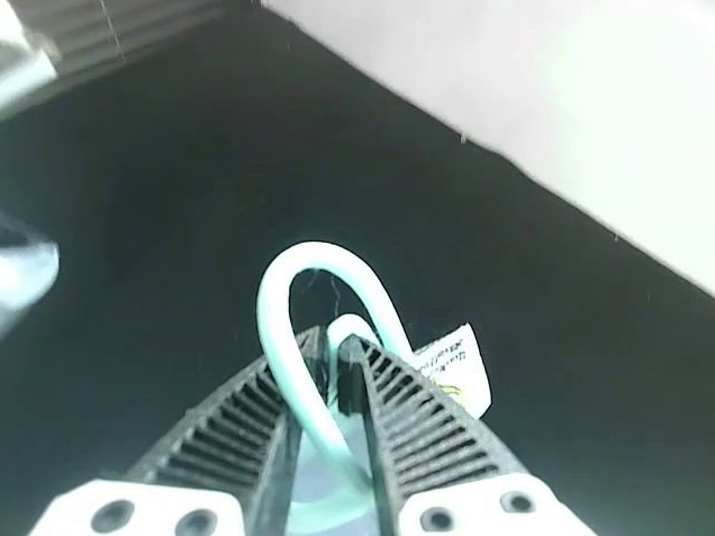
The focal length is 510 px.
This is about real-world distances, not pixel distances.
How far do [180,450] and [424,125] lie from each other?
0.502 metres

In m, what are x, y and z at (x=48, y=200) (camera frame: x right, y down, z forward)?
(-0.286, -0.063, 0.478)

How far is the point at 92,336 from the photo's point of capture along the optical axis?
40.4 cm

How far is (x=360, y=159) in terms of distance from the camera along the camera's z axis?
0.517 m

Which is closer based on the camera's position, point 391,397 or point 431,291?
point 391,397

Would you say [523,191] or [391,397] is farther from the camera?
[523,191]

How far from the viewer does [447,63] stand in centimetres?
48.9

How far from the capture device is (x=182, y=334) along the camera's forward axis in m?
0.407

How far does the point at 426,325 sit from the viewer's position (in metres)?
0.416

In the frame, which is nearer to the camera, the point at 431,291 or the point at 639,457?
the point at 639,457

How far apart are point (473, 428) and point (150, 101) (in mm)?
565

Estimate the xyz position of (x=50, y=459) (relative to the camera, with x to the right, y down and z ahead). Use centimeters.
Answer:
(-21.0, 13.1, 35.2)

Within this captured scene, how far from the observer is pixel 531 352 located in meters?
0.405

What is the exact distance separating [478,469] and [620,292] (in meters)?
0.405

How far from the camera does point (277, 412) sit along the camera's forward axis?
107 millimetres

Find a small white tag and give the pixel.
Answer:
[453,362]

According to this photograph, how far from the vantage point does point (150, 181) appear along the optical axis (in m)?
0.494

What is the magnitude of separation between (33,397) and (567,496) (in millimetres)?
386
